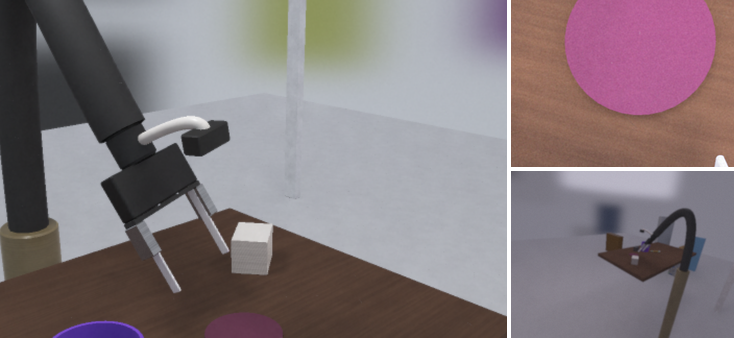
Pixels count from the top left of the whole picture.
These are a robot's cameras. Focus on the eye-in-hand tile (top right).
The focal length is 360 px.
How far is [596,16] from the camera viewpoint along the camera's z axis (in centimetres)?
22.1

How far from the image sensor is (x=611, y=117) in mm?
220

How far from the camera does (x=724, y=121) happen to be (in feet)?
0.704

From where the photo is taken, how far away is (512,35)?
229 mm

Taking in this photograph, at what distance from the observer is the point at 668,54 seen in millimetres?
216
